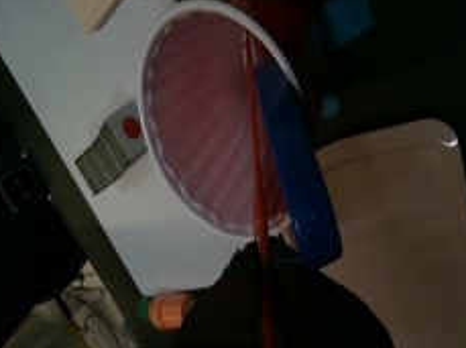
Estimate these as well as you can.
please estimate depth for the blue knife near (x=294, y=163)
About 11.2 cm.
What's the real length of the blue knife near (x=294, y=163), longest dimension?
About 7.6 cm.
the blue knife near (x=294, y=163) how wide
About 1.4 cm.
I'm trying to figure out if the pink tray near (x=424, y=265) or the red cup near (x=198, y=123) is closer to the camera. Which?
The red cup.
